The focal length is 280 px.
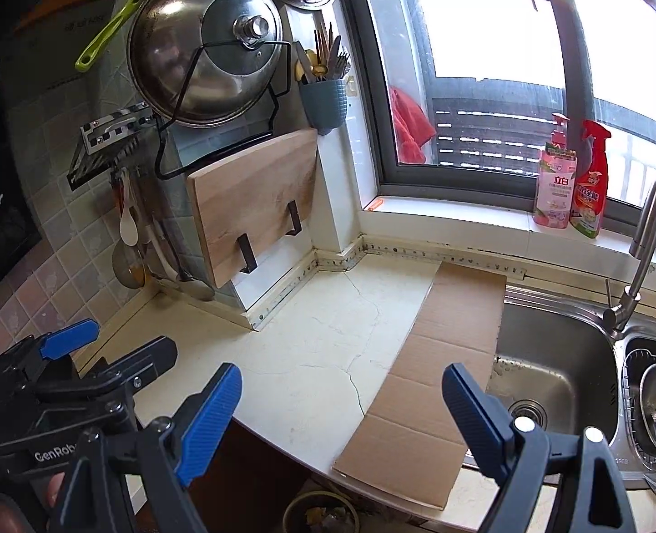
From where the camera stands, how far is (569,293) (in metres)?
0.458

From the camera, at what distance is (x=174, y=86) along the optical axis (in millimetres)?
302

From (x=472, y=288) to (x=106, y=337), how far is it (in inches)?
42.10

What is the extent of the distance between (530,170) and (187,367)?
99.0 centimetres

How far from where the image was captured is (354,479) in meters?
0.289

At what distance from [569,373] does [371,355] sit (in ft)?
1.697

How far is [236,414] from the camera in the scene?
0.416 meters

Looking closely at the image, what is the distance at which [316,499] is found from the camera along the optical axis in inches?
26.73

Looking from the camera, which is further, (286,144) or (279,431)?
(286,144)

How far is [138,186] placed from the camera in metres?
0.479

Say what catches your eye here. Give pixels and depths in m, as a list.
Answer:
- cutting board (254, 202): 0.474 m
- round bin (321, 526): 0.646 m
- white counter (305, 358): 0.498 m
- steel sink (555, 367): 0.481 m

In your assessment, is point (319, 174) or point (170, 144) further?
point (319, 174)

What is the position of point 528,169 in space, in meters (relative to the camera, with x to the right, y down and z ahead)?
(0.541, -0.279, 0.583)

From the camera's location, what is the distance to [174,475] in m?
0.052

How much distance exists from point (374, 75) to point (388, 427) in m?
0.808

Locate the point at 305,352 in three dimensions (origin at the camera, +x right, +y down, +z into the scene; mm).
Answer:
(-45, 162, 509)

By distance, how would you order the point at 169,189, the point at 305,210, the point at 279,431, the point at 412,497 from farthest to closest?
the point at 305,210 > the point at 169,189 > the point at 279,431 > the point at 412,497

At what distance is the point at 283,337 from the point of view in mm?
555
